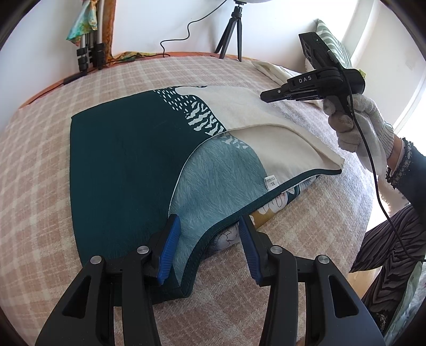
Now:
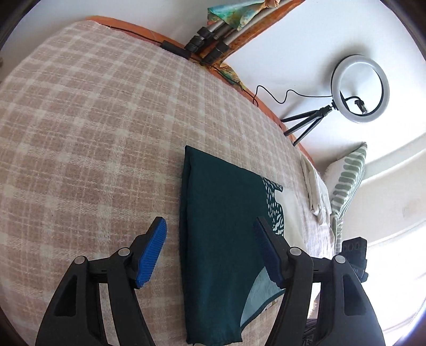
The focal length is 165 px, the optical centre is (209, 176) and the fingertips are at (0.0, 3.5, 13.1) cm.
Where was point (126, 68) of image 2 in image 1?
[42, 115]
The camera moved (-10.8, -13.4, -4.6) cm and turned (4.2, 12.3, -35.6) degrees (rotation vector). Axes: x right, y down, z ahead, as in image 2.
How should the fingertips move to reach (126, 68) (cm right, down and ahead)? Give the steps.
Same point in image 1: (42, 115)
Lens distortion: too large to triangulate
Estimated depth ≈ 16.7 cm
Right of the camera ≈ -11.4 cm
Down from the camera ≈ -14.8 cm
From the fingertips = (right, down, depth) − fingertips = (-11.4, -14.8, 16.7) − (0.0, 3.5, 13.1) = (-11.4, -18.3, 3.6) cm
Between the fingers? no
